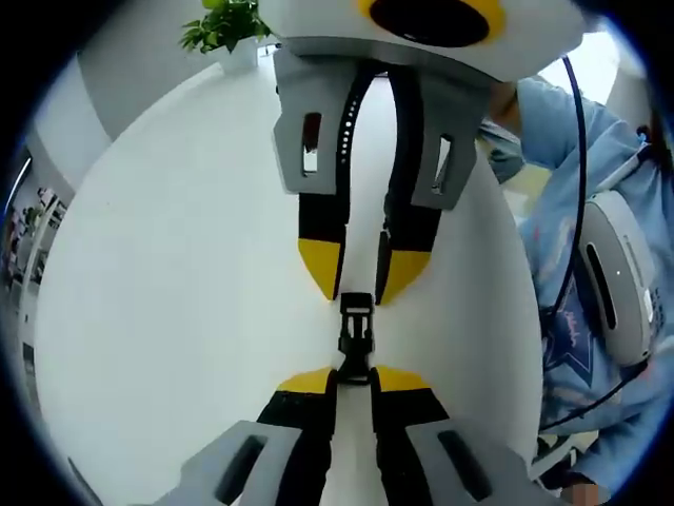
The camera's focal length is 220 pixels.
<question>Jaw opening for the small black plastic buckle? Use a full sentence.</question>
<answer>To grasp the small black plastic buckle, the gripper must open about 20 millimetres.</answer>
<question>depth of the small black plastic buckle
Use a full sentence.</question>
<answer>From the lens, the small black plastic buckle is about 123 millimetres away.</answer>
